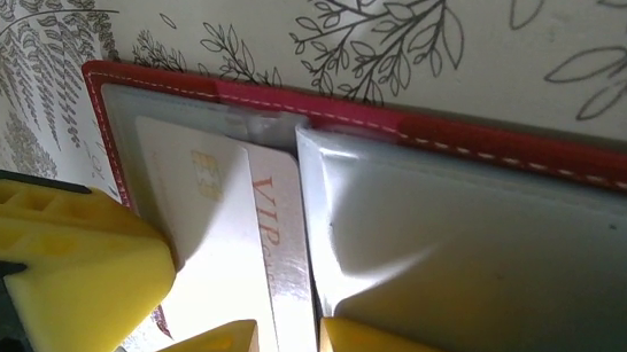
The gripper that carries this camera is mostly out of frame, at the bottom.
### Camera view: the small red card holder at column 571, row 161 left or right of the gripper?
right

